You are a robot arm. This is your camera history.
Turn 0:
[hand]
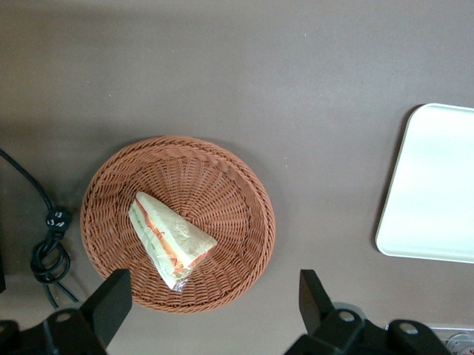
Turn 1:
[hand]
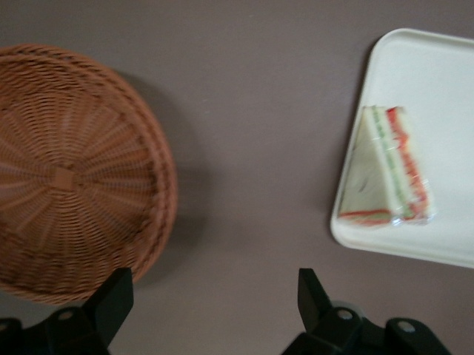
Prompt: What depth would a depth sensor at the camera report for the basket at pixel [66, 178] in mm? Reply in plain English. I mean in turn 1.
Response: Around 350 mm.

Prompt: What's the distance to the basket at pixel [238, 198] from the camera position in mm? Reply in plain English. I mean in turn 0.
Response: The depth is 471 mm.

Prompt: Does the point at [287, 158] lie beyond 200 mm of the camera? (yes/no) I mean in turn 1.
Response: yes

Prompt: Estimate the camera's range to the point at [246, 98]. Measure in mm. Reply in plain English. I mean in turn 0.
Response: 438 mm, roughly.

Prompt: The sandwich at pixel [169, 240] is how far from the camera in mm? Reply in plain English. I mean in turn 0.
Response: Approximately 392 mm.

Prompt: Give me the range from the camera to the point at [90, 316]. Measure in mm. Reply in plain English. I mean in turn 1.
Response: That's 112 mm.

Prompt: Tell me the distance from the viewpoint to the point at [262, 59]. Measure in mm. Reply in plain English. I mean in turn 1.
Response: Depth: 338 mm.

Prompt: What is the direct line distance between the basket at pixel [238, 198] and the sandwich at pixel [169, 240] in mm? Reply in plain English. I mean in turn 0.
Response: About 132 mm, straight-line.

